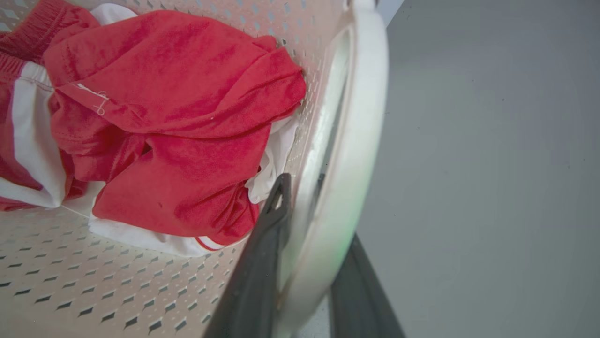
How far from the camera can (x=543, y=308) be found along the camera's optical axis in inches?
17.06

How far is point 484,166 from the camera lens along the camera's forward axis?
468 millimetres

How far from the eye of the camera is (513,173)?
0.470 m

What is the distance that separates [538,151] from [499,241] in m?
0.221

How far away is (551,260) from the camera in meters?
0.449

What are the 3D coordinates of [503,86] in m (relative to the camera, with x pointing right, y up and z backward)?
(0.454, 0.172, -0.495)

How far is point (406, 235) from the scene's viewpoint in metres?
0.440

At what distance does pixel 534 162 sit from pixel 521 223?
13.6 centimetres

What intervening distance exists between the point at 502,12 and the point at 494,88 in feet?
0.649

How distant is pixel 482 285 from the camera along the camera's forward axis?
1.421ft

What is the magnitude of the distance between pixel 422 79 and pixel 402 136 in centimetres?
13.5

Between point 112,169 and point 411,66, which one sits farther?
point 411,66

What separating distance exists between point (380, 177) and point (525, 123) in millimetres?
358

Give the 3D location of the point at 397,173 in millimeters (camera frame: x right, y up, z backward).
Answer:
(196, -18, -455)

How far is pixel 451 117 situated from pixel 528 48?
10.95 inches

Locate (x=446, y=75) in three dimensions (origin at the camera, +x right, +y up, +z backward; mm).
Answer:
(318, 191, -489)

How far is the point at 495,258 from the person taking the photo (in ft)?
1.453

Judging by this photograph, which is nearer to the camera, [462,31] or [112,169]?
[112,169]

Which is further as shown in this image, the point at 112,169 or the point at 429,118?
the point at 429,118

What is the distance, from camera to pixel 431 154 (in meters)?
0.465

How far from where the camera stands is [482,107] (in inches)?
19.11
